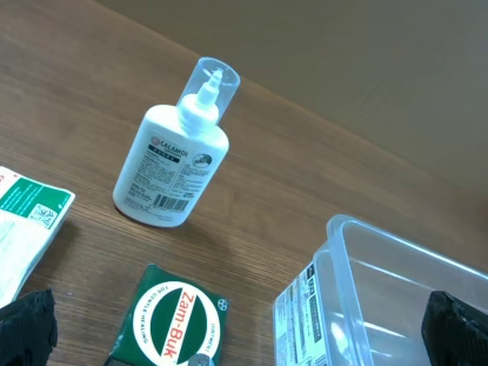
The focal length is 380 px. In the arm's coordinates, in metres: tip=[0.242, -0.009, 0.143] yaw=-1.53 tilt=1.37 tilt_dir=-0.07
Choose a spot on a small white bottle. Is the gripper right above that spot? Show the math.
Small white bottle: pixel (179, 148)
Where the gripper would land: below the picture
Gap right in the picture ≈ -0.009 m
Gap up in the picture ≈ 0.159 m
Picture right, in the arm's axes = (cos(yaw), sin(yaw)) = (cos(-1.53), sin(-1.53)) = (0.041, -0.999)
Picture up, in the arm's axes = (-sin(yaw), cos(yaw)) = (0.999, 0.041)
Move = gap right × picture right + gap up × picture up = -0.009 × (0.041, -0.999) + 0.159 × (0.999, 0.041) = (0.158, 0.016) m
Goal = tip + move = (0.242, -0.009) + (0.158, 0.016) = (0.400, 0.007) m
Length of the move = √(0.158² + 0.016²) = 0.159 m
Lined up (within 0.02 m)? 0.159 ≥ 0.02, so no
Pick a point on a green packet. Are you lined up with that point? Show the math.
Green packet: pixel (174, 321)
Where the gripper would land: below the picture
Gap right in the picture ≈ 0.024 m
Gap up in the picture ≈ 0.071 m
Picture right, in the arm's axes = (cos(yaw), sin(yaw)) = (cos(-1.53), sin(-1.53)) = (0.041, -0.999)
Picture up, in the arm's axes = (-sin(yaw), cos(yaw)) = (0.999, 0.041)
Move = gap right × picture right + gap up × picture up = 0.024 × (0.041, -0.999) + 0.071 × (0.999, 0.041) = (0.072, -0.021) m
Goal = tip + move = (0.242, -0.009) + (0.072, -0.021) = (0.314, -0.030) m
Length of the move = √(0.072² + (-0.021)²) = 0.075 m
Lined up (within 0.02 m)? 0.075 ≥ 0.02, so no
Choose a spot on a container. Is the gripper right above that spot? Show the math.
Container: pixel (375, 273)
Where the gripper would land: below the picture
Gap right in the picture ≈ 0.171 m
Gap up in the picture ≈ 0.133 m
Picture right, in the arm's axes = (cos(yaw), sin(yaw)) = (cos(-1.53), sin(-1.53)) = (0.041, -0.999)
Picture up, in the arm's axes = (-sin(yaw), cos(yaw)) = (0.999, 0.041)
Move = gap right × picture right + gap up × picture up = 0.171 × (0.041, -0.999) + 0.133 × (0.999, 0.041) = (0.140, -0.165) m
Goal = tip + move = (0.242, -0.009) + (0.140, -0.165) = (0.382, -0.174) m
Length of the move = √(0.140² + (-0.165)²) = 0.216 m
Lined up (within 0.02 m)? 0.216 ≥ 0.02, so no
